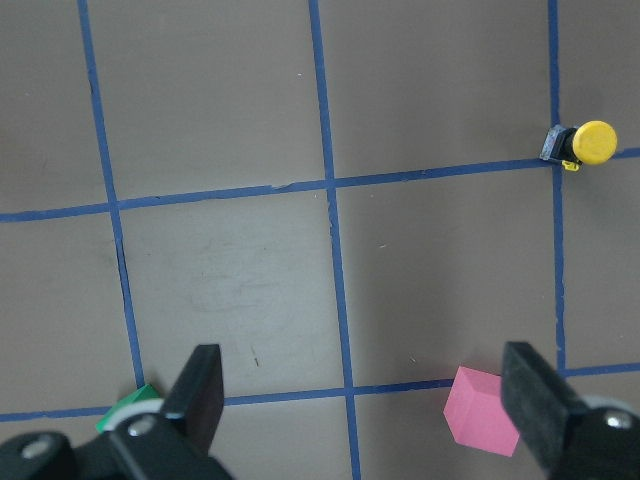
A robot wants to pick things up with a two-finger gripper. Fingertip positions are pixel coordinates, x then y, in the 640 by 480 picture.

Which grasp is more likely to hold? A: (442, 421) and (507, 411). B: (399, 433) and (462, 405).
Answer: A

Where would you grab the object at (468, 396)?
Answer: [[440, 429], [500, 396]]

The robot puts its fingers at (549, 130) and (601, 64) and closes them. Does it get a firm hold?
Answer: No

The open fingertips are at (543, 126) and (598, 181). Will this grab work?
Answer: Yes

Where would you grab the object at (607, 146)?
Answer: [[578, 113], [580, 175]]

